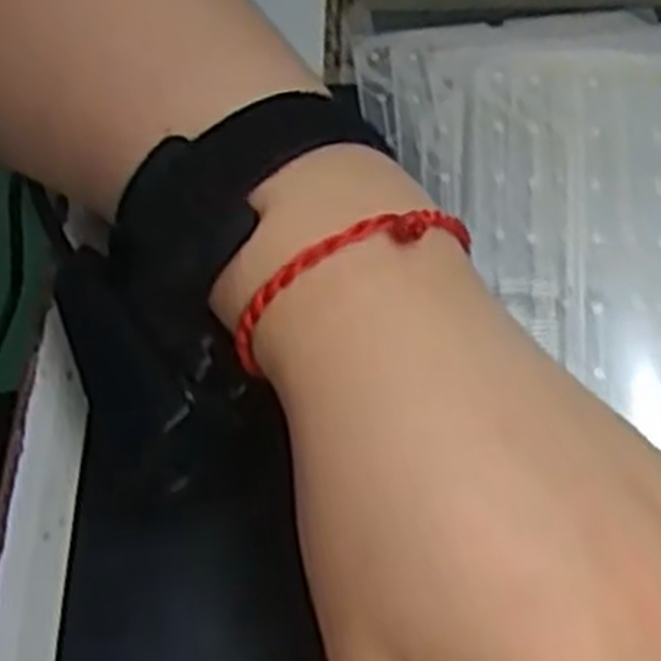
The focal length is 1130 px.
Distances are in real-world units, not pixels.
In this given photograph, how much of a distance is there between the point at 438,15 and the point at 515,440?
0.708 ft

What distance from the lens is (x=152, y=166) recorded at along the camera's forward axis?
0.278 m

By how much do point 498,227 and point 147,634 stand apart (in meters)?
0.142

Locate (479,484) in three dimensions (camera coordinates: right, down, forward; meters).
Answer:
(0.030, 0.030, 0.230)

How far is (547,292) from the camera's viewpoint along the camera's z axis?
0.310m

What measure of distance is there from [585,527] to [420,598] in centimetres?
3.6

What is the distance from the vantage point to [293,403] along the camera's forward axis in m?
0.254

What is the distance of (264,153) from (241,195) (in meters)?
0.014

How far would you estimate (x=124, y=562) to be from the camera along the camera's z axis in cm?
30.8

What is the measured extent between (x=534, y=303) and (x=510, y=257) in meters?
0.015

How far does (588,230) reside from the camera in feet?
1.033

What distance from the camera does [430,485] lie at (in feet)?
0.758

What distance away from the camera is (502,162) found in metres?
0.329

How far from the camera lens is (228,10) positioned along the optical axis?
1.043 ft

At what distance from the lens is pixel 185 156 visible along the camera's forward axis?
0.905ft

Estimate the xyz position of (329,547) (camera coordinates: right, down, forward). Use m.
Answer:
(0.000, 0.044, 0.243)

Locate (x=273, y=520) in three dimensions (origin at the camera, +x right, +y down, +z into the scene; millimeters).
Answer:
(-14, 49, 309)

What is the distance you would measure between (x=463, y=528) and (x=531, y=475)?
0.060 feet
